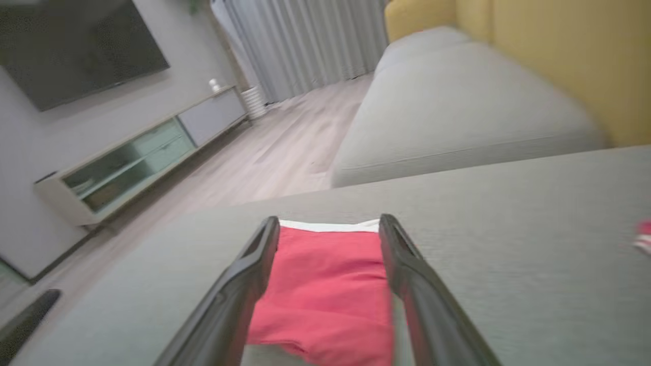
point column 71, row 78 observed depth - 170.3 cm
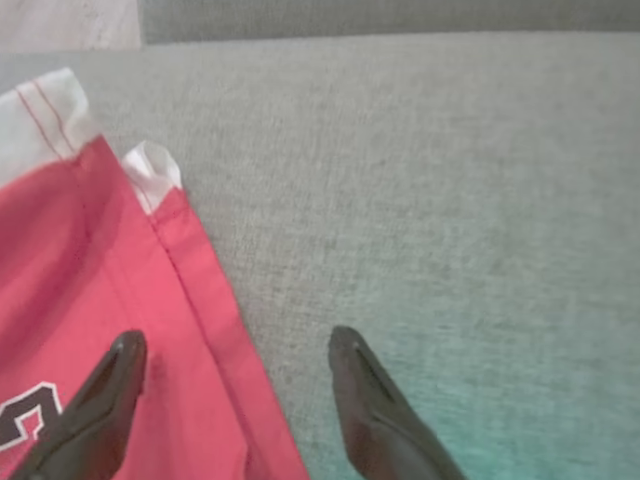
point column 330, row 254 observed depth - 12.8 cm
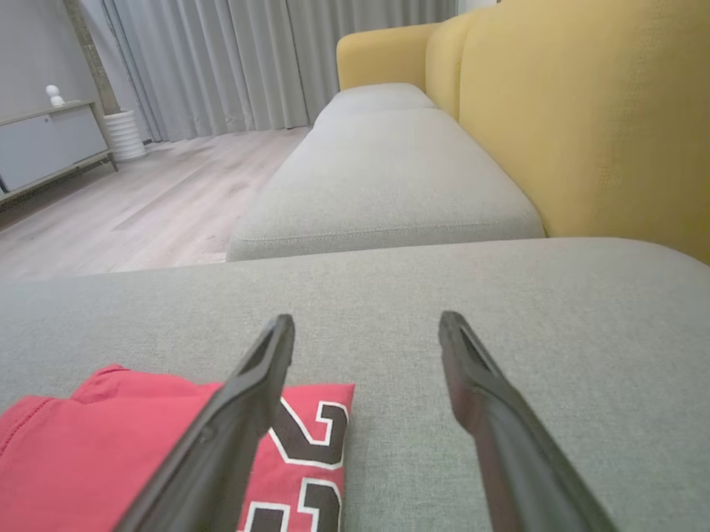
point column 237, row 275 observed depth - 43.6 cm
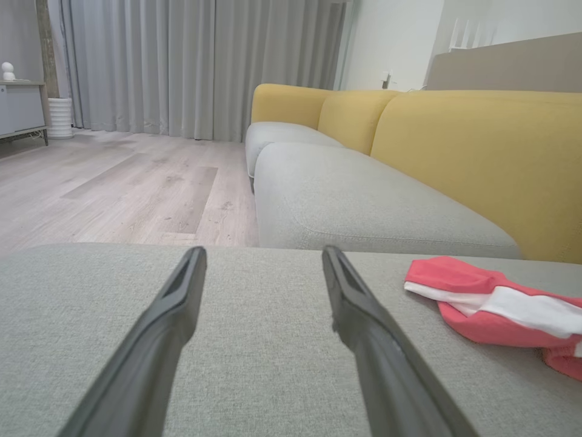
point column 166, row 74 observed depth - 320.3 cm
